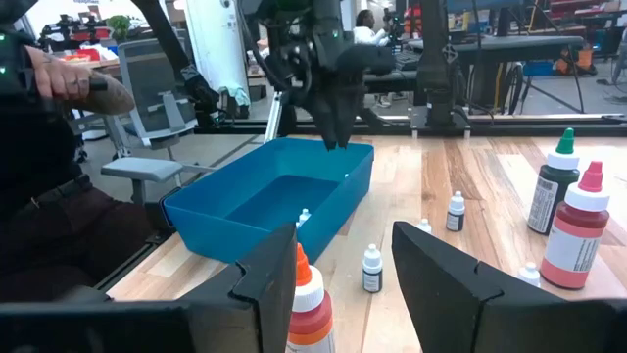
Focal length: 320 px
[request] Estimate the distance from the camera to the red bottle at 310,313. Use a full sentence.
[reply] As far as I can tell, the red bottle at 310,313 is 194mm from the camera.
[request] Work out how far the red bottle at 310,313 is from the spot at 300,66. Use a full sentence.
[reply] Measured point to point, the red bottle at 310,313 and the spot at 300,66 are 263mm apart.
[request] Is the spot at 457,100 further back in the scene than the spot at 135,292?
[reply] Yes
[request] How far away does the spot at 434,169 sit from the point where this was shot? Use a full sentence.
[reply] Relative to the camera, the spot at 434,169 sits at a depth of 547mm.
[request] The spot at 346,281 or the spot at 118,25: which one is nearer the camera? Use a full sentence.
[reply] Between the spot at 346,281 and the spot at 118,25, the one that comes first in depth is the spot at 346,281.
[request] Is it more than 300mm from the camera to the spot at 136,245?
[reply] Yes
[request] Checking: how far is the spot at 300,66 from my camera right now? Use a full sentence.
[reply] The range from the camera to the spot at 300,66 is 355mm.
